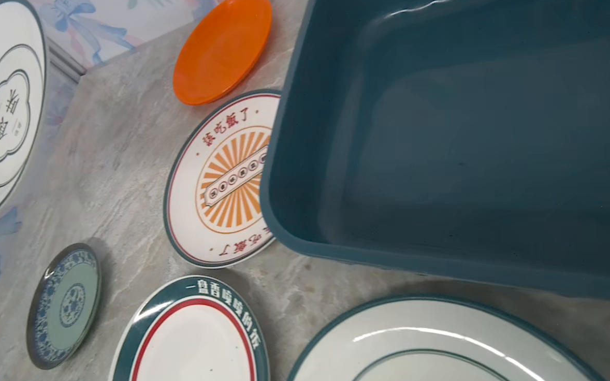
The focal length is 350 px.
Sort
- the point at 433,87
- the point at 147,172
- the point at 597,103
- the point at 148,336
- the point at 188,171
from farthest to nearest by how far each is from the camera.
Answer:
the point at 147,172
the point at 188,171
the point at 148,336
the point at 433,87
the point at 597,103

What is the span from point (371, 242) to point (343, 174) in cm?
5.9

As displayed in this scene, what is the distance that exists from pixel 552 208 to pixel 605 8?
0.420 feet

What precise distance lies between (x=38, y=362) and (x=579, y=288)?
509 millimetres

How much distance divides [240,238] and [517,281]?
220mm

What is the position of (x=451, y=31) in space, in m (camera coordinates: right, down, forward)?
(0.108, -0.110, 0.310)

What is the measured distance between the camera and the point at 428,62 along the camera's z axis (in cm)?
30.6

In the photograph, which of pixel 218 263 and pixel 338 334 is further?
pixel 218 263

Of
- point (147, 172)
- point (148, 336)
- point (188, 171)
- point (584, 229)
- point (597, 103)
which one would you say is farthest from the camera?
point (147, 172)

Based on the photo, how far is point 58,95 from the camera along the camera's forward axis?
2.254ft

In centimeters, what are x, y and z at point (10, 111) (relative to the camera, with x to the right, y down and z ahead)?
(-24.8, -6.4, 26.4)

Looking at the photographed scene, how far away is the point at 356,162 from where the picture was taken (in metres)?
0.295

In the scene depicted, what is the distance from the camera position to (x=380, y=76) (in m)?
0.322

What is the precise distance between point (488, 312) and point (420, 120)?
137mm

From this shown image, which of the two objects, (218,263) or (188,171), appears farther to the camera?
(188,171)

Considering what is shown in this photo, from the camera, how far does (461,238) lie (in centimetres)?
24.1

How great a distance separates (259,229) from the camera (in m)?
0.315

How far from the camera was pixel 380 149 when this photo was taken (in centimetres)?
29.2

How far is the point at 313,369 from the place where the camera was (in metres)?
0.232

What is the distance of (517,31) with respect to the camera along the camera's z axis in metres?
0.288

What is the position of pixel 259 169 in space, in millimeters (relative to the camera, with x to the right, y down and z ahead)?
(-49, -19, 353)

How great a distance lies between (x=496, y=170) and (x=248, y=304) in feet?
0.634

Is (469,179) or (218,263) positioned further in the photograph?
(218,263)
